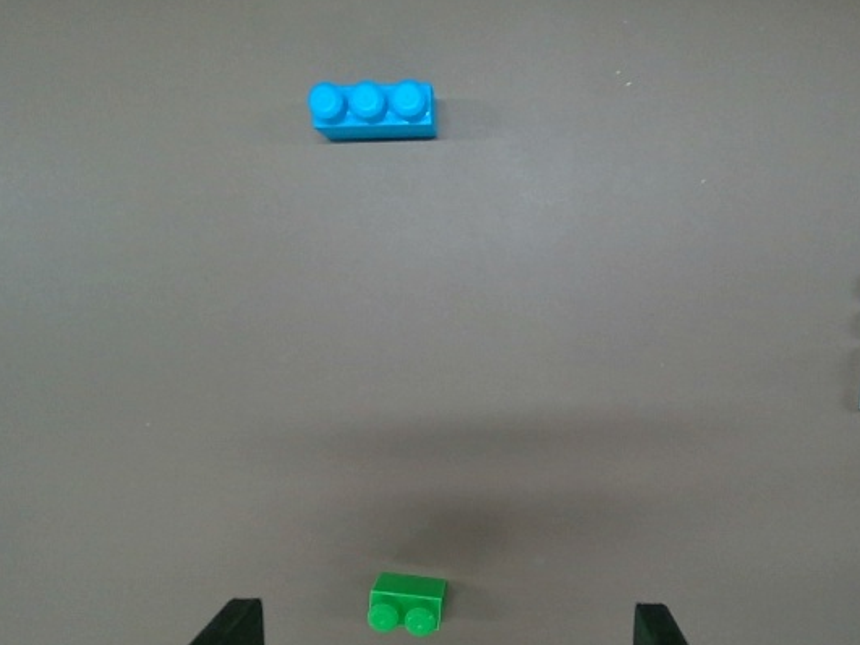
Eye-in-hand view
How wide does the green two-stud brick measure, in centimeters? approximately 6 cm
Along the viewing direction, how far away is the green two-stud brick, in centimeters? approximately 54 cm
